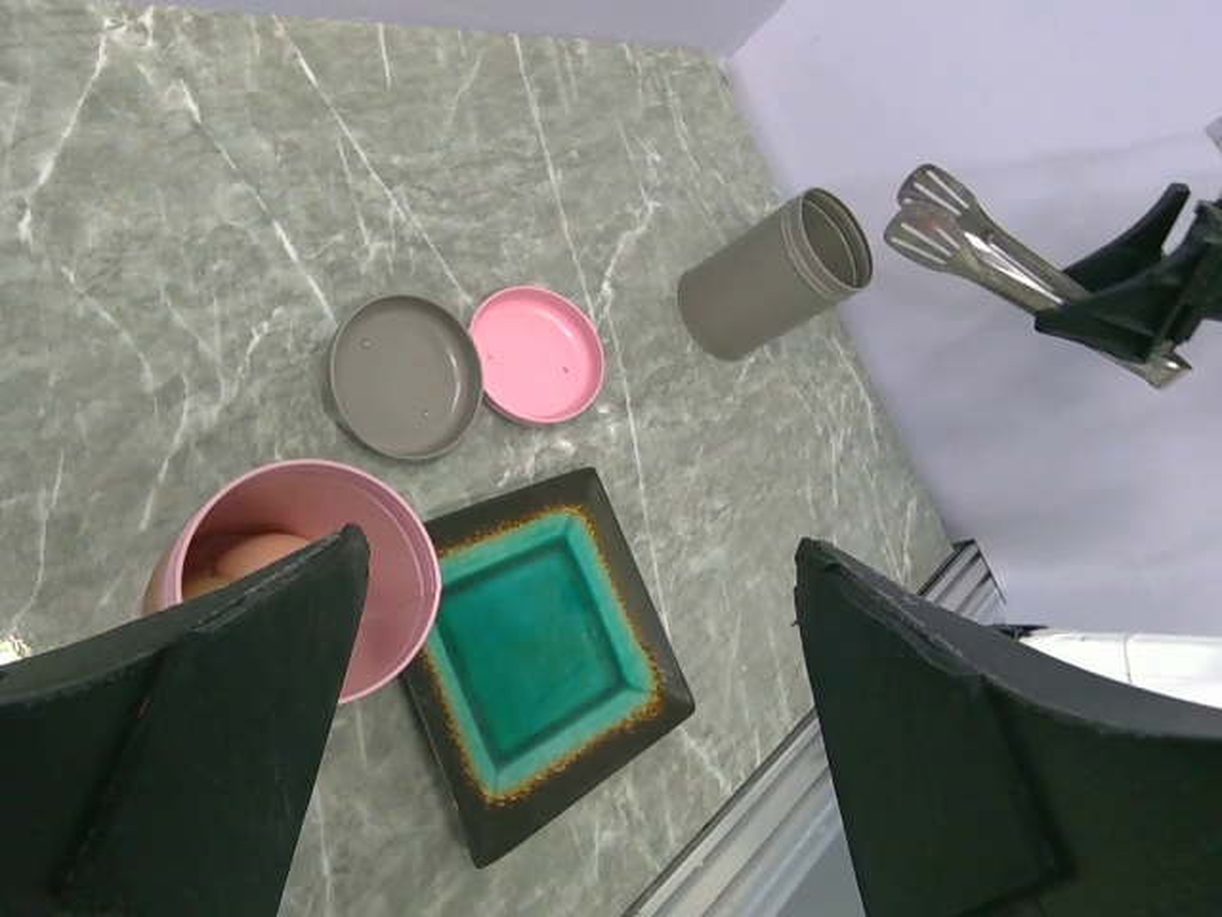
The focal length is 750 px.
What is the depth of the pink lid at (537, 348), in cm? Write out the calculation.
Physical size ≈ 11.3 cm
Opposite edges: (523, 287), (556, 422)
Size in the image = √((556 − 523)² + (422 − 287)²) = 139 px
Distance = focal length × physical size / size in the image = 750 × 11.3 / 139 = 61.0 cm
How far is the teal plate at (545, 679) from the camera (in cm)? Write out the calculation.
Physical size ≈ 20.6 cm
Opposite edges: (480, 505), (587, 791)
Size in the image = √((587 − 480)² + (791 − 505)²) = 305 px
Distance = focal length × physical size / size in the image = 750 × 20.6 / 305 = 50.7 cm
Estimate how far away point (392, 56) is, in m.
0.618
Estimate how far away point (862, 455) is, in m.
0.869
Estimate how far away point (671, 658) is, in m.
0.581
